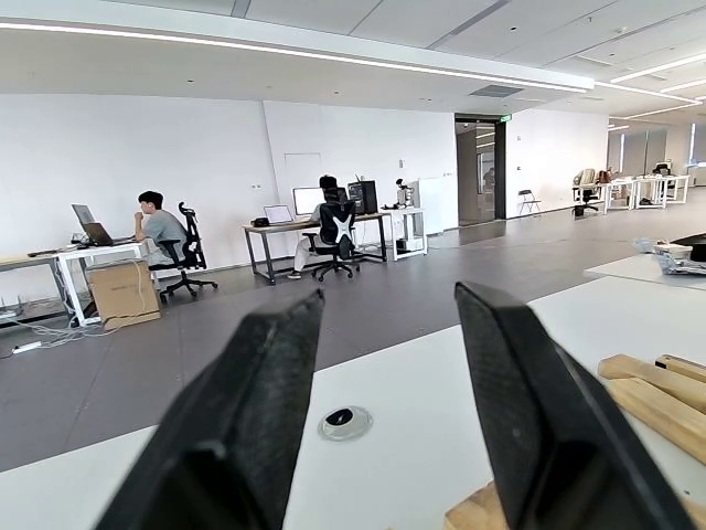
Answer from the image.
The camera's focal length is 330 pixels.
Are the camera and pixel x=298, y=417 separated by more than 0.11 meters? no
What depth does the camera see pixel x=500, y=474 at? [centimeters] about 7.2 centimeters
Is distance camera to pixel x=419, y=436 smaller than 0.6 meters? yes
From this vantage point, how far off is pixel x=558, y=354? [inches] about 2.4 inches
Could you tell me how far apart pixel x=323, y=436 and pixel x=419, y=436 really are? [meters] about 0.108 meters
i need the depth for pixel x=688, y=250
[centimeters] about 84.4 centimeters
